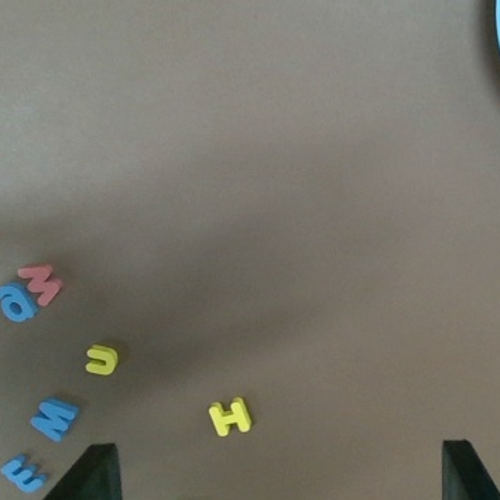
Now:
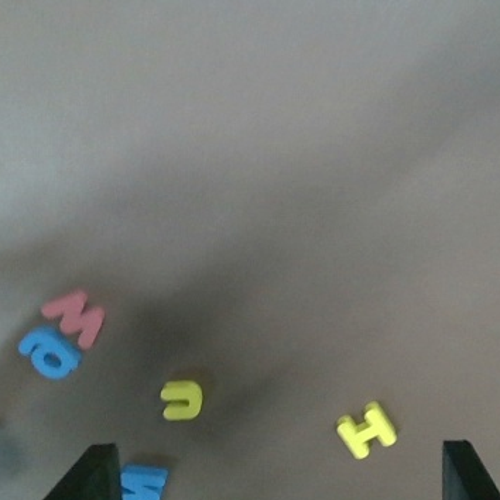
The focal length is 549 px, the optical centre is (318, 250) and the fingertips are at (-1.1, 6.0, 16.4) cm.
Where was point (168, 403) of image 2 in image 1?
[91, 360]
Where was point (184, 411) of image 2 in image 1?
[101, 369]
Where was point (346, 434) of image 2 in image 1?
[214, 415]
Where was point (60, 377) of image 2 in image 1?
[17, 321]
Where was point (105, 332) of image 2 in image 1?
[59, 298]
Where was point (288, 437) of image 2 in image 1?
[173, 406]
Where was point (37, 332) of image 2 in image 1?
[10, 286]
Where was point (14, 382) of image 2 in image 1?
out of view
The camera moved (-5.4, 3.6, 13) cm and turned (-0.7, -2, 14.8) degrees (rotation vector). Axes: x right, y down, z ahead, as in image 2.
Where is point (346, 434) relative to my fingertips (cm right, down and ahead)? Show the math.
In image 1: (214, 415)
Lens distortion: small
Corrected for the turn = (214, 415) rotated by (0.7, 2, -14.8) degrees = (278, 425)
Shift in x = 278 − 346 = -68 px
Pixels from centre = 278 − 318 = -40 px
Depth = (focal length × move right − pixels from centre × move ahead) ÷ shift = (549 × (-5.4) − (-40) × 13) ÷ (-68) = (-2964.6 − (-520)) ÷ (-68) = -2444.6 ÷ (-68) = 35.9 cm
Right of the camera = (x − centre x) × depth ÷ focal length = (346 − 318) × 35.9 ÷ 549 = 1.8 cm
Down from the camera = (y − centre y) × depth ÷ focal length = (434 − 250) × 35.9 ÷ 549 = 12.0 cm
From the fingertips = (right, down, depth) − fingertips = (1.8, 12.0, 35.9) − (-1.1, 6.0, 16.4) = (2.9, 6.0, 19.5) cm
Between the fingers? no
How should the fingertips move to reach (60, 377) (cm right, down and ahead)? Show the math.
In image 1: (17, 321)
Lens distortion: small
Corrected for the turn = (17, 321) rotated by (0.7, 2, -14.8) degrees = (68, 384)
Shift in x = 68 − 60 = 8 px, too small to triangulate
Depth by eye ≈ 33.2 cm
Right of the camera ≈ -15.8 cm
Down from the camera ≈ 7.8 cm
From the fingertips = (right, down, depth) − fingertips = (-15.8, 7.8, 33.2) − (-1.1, 6.0, 16.4) = (-14.7, 1.8, 16.8) cm
Between the fingers? no
